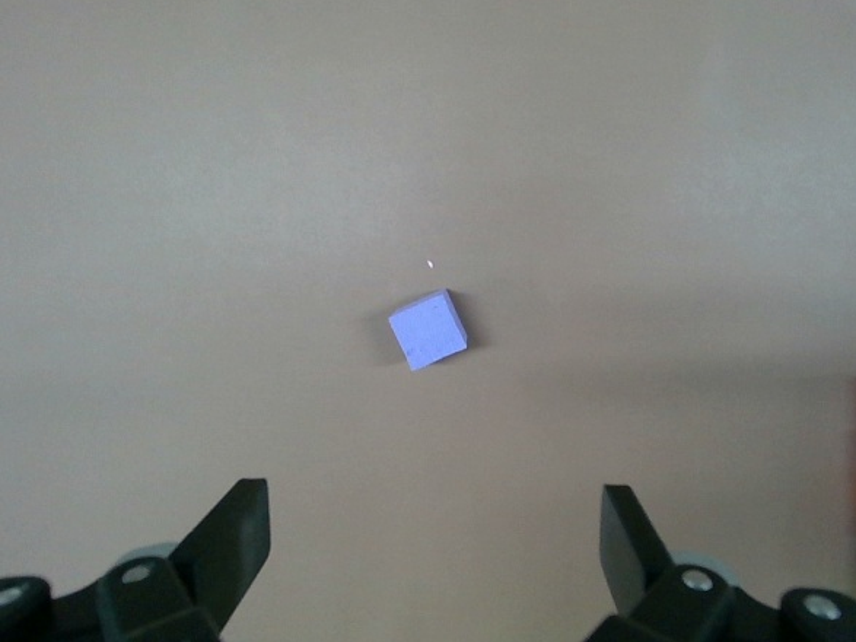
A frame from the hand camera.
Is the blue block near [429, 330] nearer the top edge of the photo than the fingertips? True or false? True
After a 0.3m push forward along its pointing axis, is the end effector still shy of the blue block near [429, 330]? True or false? True
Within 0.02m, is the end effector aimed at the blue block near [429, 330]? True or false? False
